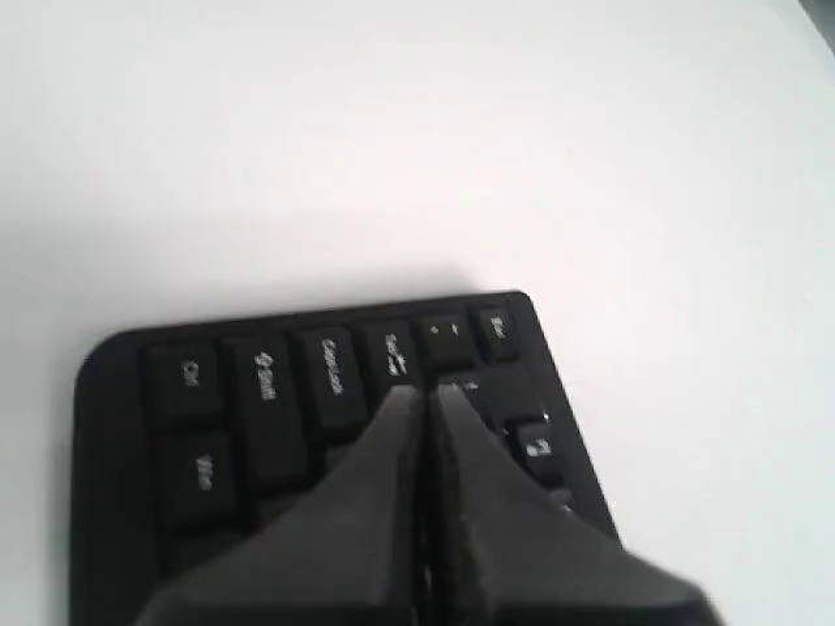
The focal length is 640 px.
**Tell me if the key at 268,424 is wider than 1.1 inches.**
Nope.

